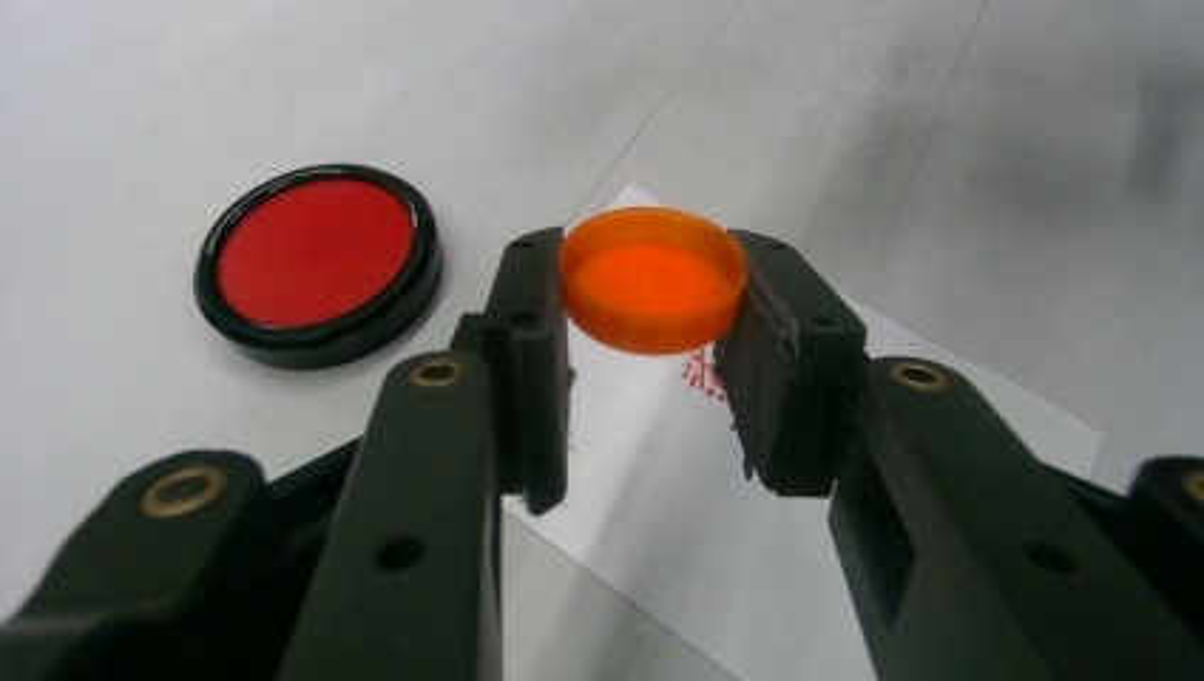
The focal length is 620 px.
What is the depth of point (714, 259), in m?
0.087
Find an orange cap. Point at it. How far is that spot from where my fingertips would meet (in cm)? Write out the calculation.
Where the fingertips would meet: at (629, 314), depth ≈ 10.8 cm
Orange cap: at (654, 279), depth ≈ 8.5 cm
Ahead = object depth − fingertip depth = 8.5 − 10.8 = -2.3 cm
Right of the fingertips ≈ 0.2 cm
Down from the fingertips ≈ -0.4 cm
Straight-line distance = √(ahead² + right² + down²) = √((-2.3)² + 0.2² + (-0.4)²) = 2.3 cm
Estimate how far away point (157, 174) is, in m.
0.213
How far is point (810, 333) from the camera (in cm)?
7.4
